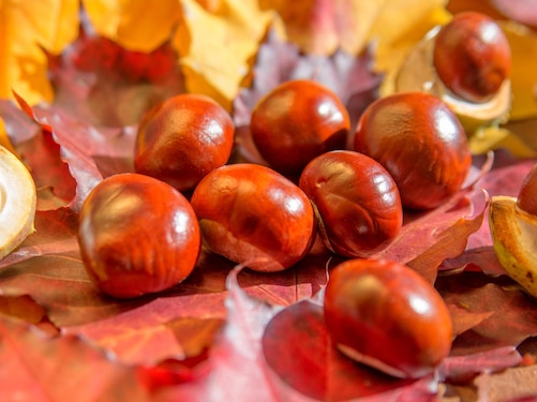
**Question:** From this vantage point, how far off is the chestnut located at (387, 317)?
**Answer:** Close to 24.0 centimeters.

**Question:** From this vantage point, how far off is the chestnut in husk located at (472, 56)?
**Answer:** Close to 32.6 centimeters.

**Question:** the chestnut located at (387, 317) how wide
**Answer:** 2.5 centimeters wide.

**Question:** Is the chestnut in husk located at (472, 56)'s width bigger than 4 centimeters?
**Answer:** no

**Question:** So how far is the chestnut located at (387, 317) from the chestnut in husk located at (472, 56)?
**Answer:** It's about 11.5 centimeters.

